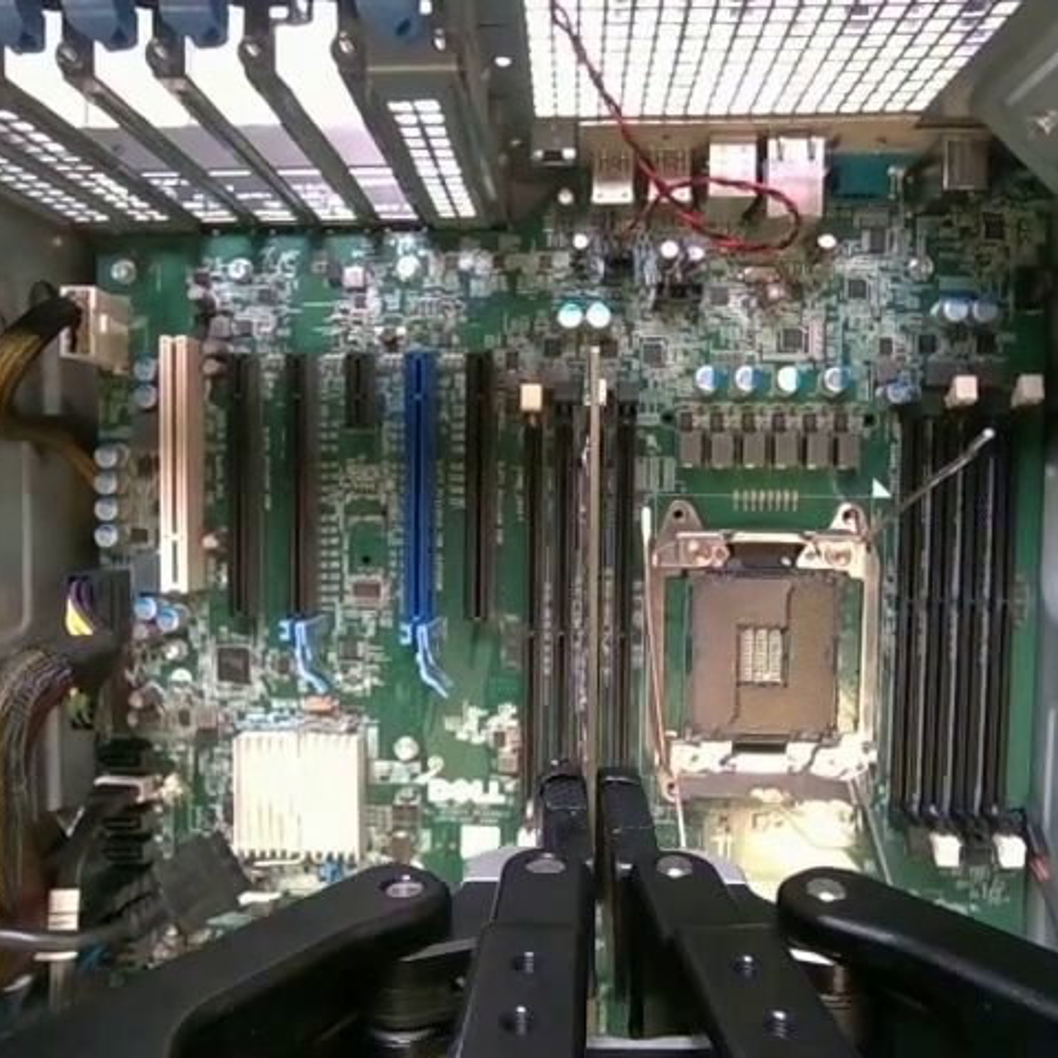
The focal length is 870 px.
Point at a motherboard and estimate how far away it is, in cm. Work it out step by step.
Pixel: (463, 512)
Edge pixels: (96, 537), (1037, 554)
Apparent size = sqrt((1037 - 96)**2 + (554 - 537)**2) = 941 px
Real size ~ 31.7 cm
Distance from the camera = focal length * real size / apparent size = 870 * 31.7 / 941 = 29.3 cm
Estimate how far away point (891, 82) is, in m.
0.229
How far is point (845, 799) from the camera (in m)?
0.283
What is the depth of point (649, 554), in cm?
29.1
